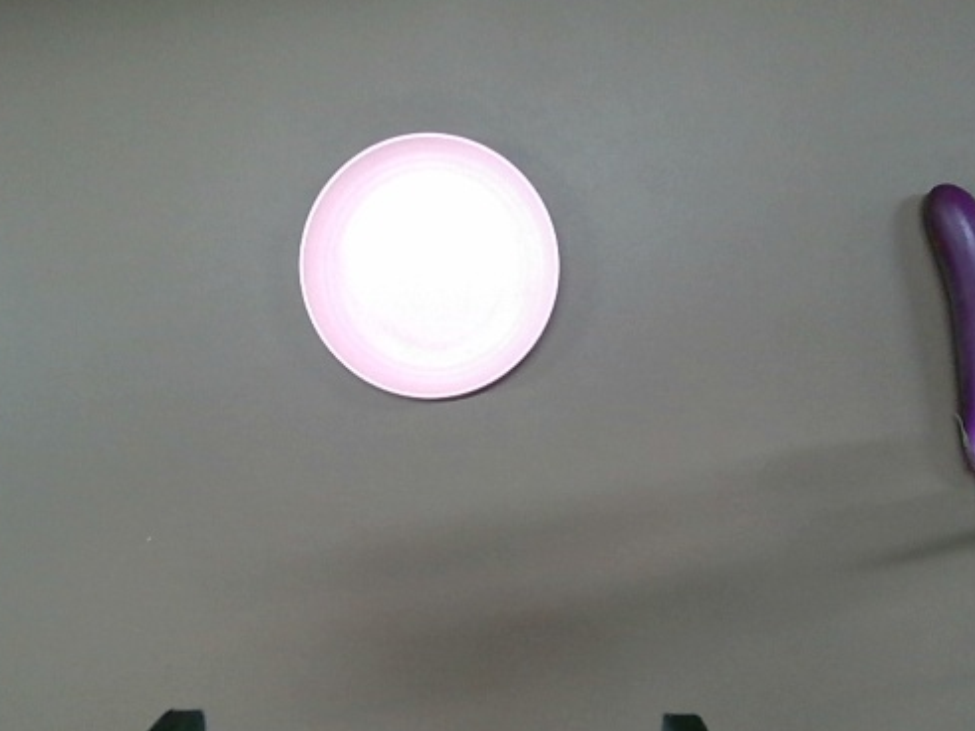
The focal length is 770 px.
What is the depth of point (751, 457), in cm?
61.9
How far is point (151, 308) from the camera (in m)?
0.619
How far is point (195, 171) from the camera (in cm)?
60.3
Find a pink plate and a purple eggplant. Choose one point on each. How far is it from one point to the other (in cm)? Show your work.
Pink plate: at (427, 237), depth ≈ 59.5 cm
Purple eggplant: at (966, 243), depth ≈ 55.5 cm
Difference in the image plane ≈ 39.4 cm
Depth difference = 59.5 − 55.5 = 4.0 cm
Distance = √(difference in the image plane² + depth difference²) = √(39.4² + 4.0²) = 39.6 cm
